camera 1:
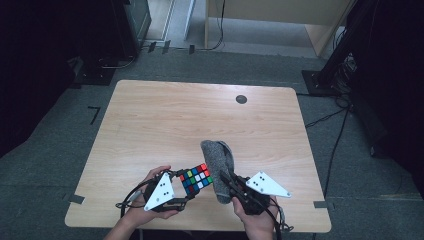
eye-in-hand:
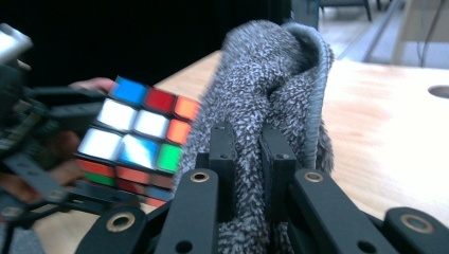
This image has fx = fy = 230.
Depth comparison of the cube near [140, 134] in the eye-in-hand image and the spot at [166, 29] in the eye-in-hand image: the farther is the spot at [166, 29] in the eye-in-hand image.
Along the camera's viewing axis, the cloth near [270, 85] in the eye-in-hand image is 100mm out.
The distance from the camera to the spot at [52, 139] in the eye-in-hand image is 174mm.
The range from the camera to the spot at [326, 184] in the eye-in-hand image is 67mm.
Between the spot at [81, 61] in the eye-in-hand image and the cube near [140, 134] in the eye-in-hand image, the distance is 897mm.
